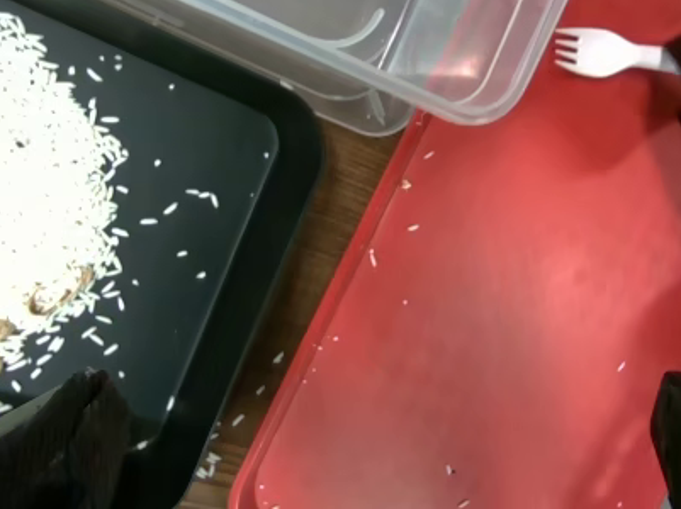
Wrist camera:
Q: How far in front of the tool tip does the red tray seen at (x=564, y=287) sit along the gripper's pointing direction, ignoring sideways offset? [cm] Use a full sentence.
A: In the gripper's forward direction, the gap from the tips to the red tray seen at (x=564, y=287) measures 20.3 cm.
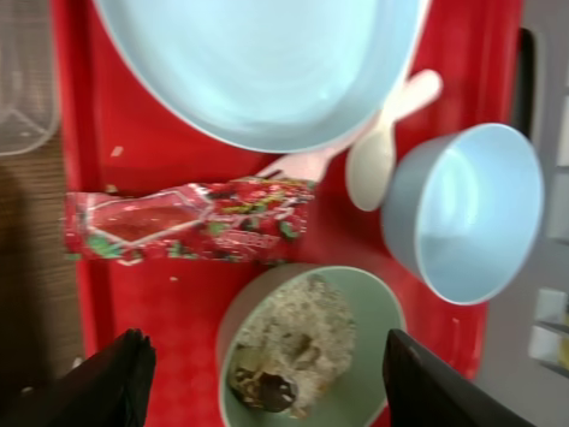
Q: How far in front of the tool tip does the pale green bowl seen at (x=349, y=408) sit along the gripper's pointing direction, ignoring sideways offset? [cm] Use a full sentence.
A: In the gripper's forward direction, the gap from the tips to the pale green bowl seen at (x=349, y=408) measures 9.7 cm.
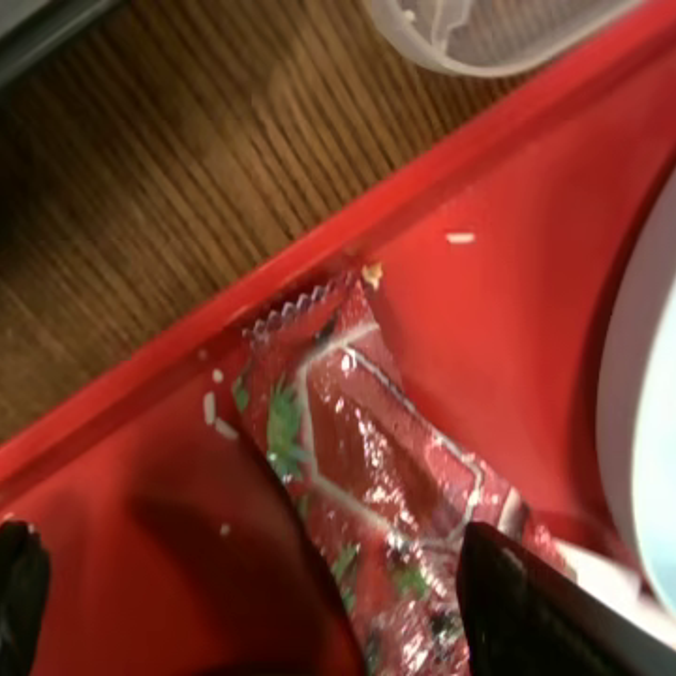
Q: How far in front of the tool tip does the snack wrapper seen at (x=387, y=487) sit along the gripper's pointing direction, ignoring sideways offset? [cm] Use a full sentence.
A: In the gripper's forward direction, the gap from the tips to the snack wrapper seen at (x=387, y=487) measures 2.3 cm.
